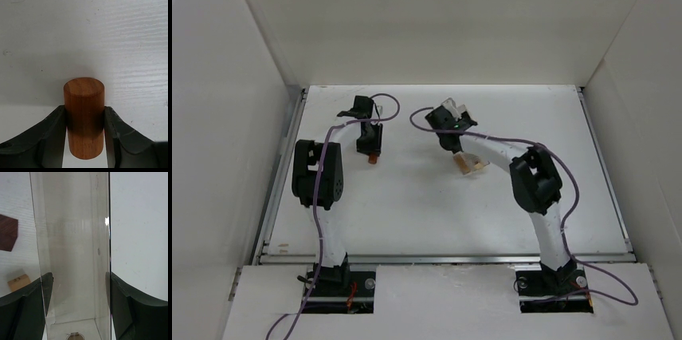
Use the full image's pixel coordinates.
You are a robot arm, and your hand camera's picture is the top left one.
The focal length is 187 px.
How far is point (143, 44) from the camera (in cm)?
13.4
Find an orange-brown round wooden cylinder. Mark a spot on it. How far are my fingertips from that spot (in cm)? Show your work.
Where the fingertips would meet: pixel (84, 109), depth ≈ 14.9 cm
Orange-brown round wooden cylinder: pixel (84, 94), depth ≈ 12.2 cm
Forward = object depth − fingertip depth = 12.2 − 14.9 = -2.7 cm
Right of the fingertips ≈ 0.1 cm
Down from the fingertips ≈ -1.3 cm
Straight-line distance = √(forward² + right² + down²) = √((-2.7)² + 0.1² + (-1.3)²) = 3.0 cm
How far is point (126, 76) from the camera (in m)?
0.145
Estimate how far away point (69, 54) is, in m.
0.135
